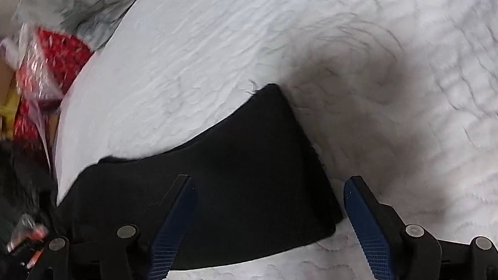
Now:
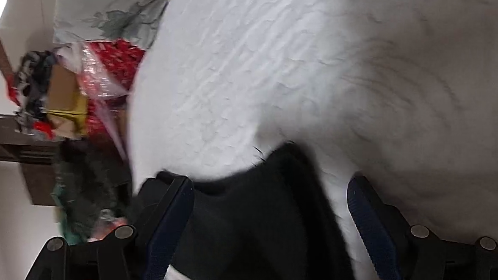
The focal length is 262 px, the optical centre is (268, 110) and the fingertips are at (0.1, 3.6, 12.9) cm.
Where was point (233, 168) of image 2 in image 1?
[202, 129]
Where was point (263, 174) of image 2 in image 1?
[255, 106]
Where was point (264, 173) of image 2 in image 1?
[257, 105]
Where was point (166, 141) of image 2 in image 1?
[116, 125]
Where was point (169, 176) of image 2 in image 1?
[118, 160]
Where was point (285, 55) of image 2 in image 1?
[270, 28]
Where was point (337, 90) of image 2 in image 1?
[313, 46]
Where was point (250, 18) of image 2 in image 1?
[235, 7]
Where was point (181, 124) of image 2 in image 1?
[140, 103]
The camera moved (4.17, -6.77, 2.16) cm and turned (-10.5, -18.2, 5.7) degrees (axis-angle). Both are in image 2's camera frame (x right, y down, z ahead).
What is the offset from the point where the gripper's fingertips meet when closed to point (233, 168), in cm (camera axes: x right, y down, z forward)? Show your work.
Same point in image 1: (202, 129)
Lens distortion: small
Corrected for the turn = (202, 129) rotated by (10.5, 18.2, -5.7) degrees = (286, 83)
Shift in y = 83 - 168 = -85 px
Pixels from centre = 83 - 110 = -27 px
Depth = (focal length * move down - pixels from centre * move ahead) / shift = (262 * (-6.77) - (-27) * 2.16) / (-85) = (-1773.74 - (-58.32)) / (-85) = -1715.42 / (-85) = 20.2 cm
Right of the camera: about -2.7 cm
Down from the camera: about 4.6 cm
Offset = (right, down, depth) - fingertips = (-2.7, 4.6, 20.2) - (0.1, 3.6, 12.9) = (-2.8, 1.0, 7.3) cm
Between the fingers? no
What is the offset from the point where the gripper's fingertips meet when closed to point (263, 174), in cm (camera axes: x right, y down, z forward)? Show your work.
Same point in image 1: (255, 106)
Lens distortion: small
Corrected for the turn = (255, 106) rotated by (10.5, 18.2, -5.7) degrees = (338, 53)
Shift in y = 53 - 174 = -121 px
Pixels from centre = 53 - 110 = -57 px
Depth = (focal length * move down - pixels from centre * move ahead) / shift = (262 * (-6.77) - (-57) * 2.16) / (-121) = (-1773.74 - (-123.12)) / (-121) = -1650.62 / (-121) = 13.6 cm
Right of the camera = (x - centre x) * depth / focal length = (263 - 268) * 13.6 / 262 = -0.3 cm
Down from the camera = (y - centre y) * depth / focal length = (174 - 110) * 13.6 / 262 = 3.3 cm
Offset = (right, down, depth) - fingertips = (-0.3, 3.3, 13.6) - (0.1, 3.6, 12.9) = (-0.4, -0.3, 0.7) cm
Between the fingers? maybe
